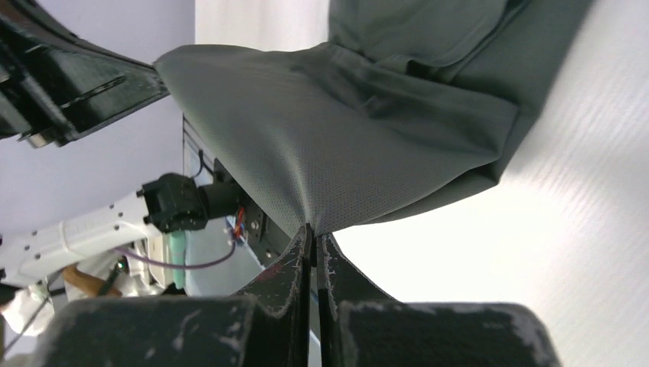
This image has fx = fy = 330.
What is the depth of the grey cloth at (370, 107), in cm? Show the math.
Actual size ≈ 21.3 cm
Edge pixels: (216, 156), (567, 47)
Apparent size = √((567 - 216)² + (156 - 47)²) = 368 px
Depth = focal length × actual size / apparent size = 330 × 21.3 / 368 = 19.1 cm
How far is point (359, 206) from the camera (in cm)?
14.5
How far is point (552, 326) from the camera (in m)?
0.223
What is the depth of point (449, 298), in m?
0.286
